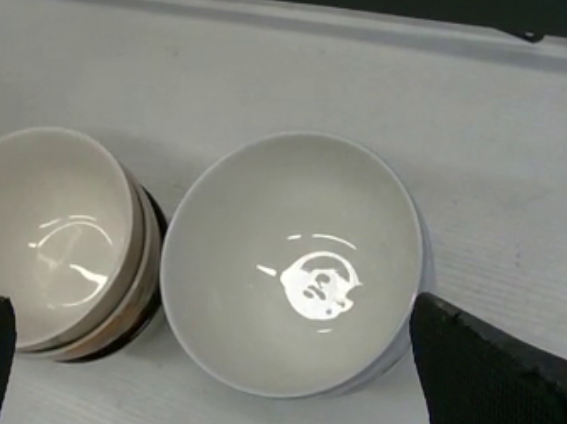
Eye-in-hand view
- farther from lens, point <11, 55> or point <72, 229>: point <11, 55>
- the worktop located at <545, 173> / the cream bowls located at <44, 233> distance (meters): 0.28
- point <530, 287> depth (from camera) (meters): 0.37
